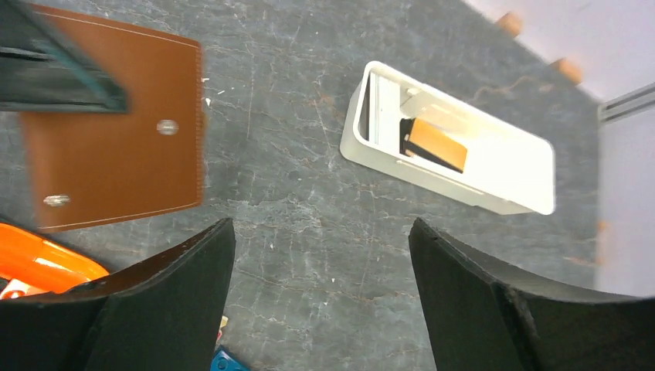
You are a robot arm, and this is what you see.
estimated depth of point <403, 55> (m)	0.466
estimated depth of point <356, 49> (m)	0.434
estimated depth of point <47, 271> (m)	0.233
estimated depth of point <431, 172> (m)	0.360
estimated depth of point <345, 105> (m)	0.404
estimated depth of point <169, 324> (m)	0.086
